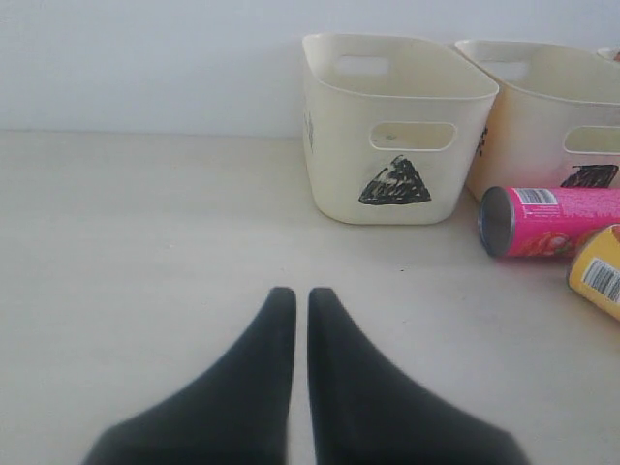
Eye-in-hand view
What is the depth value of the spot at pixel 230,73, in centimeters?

approximately 62.6cm

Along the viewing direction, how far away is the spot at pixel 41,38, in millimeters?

approximately 582mm

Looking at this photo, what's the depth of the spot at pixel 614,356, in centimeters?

approximately 36.4cm

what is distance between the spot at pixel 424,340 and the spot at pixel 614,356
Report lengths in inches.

approximately 5.6in

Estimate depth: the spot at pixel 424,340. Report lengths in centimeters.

approximately 36.7cm

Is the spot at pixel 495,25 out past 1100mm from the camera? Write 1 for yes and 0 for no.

0

